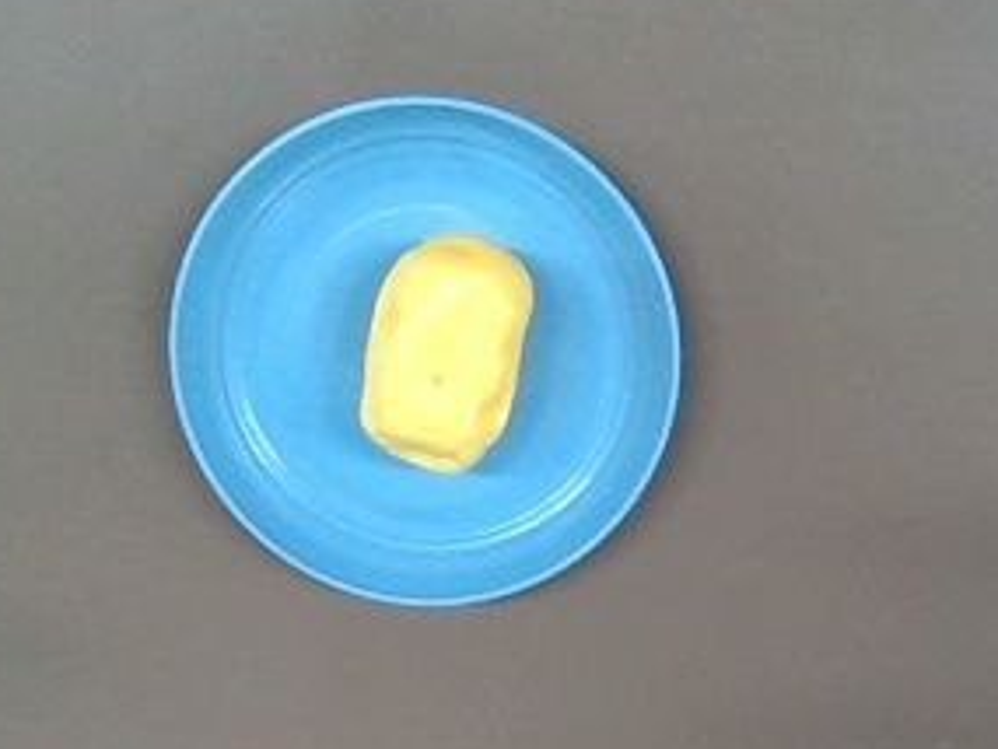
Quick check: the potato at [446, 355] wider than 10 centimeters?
no

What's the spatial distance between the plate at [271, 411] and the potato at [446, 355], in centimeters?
about 9.3 centimeters

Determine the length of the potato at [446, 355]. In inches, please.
about 3.5 inches

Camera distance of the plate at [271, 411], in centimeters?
about 55.1 centimeters

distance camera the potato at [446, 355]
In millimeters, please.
about 499 millimeters

